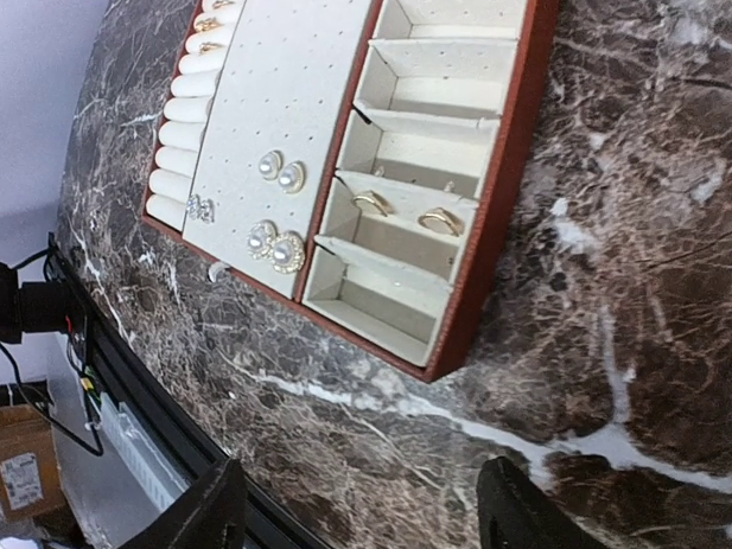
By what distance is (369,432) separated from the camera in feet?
0.51

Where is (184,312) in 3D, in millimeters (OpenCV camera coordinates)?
(-114, 24, 238)

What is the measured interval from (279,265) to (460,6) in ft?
0.37

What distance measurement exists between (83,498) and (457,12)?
2.448 ft

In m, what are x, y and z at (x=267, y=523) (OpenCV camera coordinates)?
(-0.055, 0.140, 0.195)

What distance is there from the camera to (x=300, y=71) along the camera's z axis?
14.6 centimetres

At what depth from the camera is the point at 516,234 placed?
4.82 inches

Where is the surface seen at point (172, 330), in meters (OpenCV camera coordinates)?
(-0.129, 0.037, 0.249)

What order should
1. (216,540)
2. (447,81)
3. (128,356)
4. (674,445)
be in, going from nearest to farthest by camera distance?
(216,540) → (674,445) → (447,81) → (128,356)

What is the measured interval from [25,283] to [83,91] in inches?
11.26

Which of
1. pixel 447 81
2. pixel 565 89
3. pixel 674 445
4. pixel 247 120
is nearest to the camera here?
pixel 674 445

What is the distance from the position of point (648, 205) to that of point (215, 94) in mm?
194

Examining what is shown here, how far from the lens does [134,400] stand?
0.30 meters

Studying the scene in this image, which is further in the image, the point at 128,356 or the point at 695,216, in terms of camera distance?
the point at 128,356

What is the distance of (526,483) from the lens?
77 mm

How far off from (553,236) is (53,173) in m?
0.69

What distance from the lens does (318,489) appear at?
17.2 centimetres

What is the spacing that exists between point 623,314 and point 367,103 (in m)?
0.11

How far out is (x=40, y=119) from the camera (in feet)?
1.50

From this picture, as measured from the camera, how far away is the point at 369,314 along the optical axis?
151mm

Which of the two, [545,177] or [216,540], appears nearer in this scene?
[216,540]

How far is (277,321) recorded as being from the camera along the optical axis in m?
0.19
